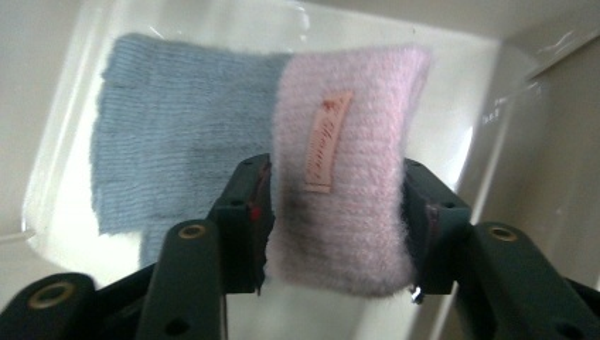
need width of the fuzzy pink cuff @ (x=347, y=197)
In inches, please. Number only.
1.6
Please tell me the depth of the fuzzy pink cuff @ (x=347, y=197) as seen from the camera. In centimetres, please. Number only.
9.1
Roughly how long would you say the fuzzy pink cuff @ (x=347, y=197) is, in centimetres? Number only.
7.5
